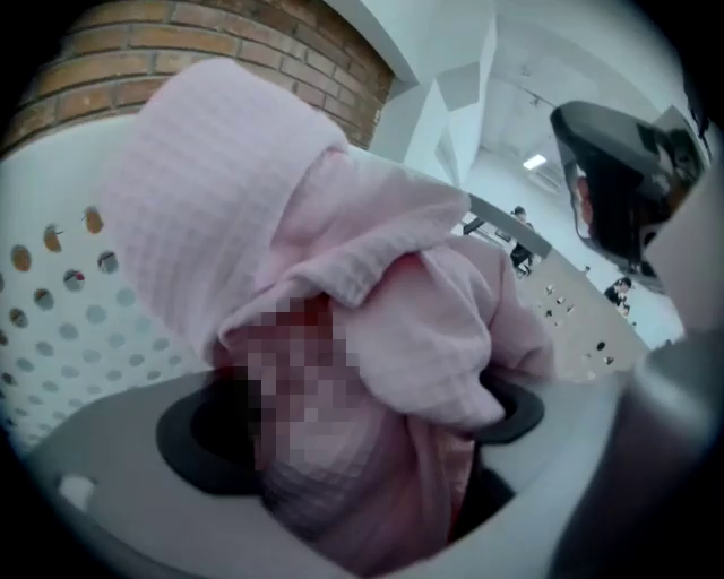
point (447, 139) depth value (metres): 1.179
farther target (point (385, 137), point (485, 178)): point (485, 178)
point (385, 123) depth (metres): 0.627
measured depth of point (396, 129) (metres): 0.617
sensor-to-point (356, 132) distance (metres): 0.587
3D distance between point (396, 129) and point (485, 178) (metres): 5.375
